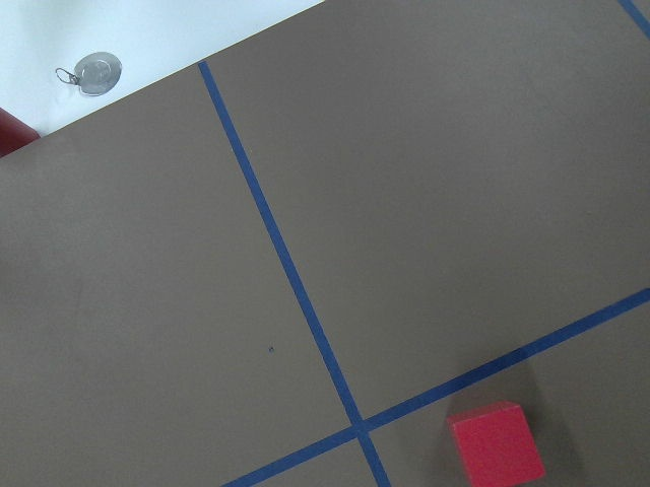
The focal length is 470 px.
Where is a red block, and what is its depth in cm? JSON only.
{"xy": [493, 436], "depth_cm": 33.7}
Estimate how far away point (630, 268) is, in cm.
39.8
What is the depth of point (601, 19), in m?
0.455
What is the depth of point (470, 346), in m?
0.401
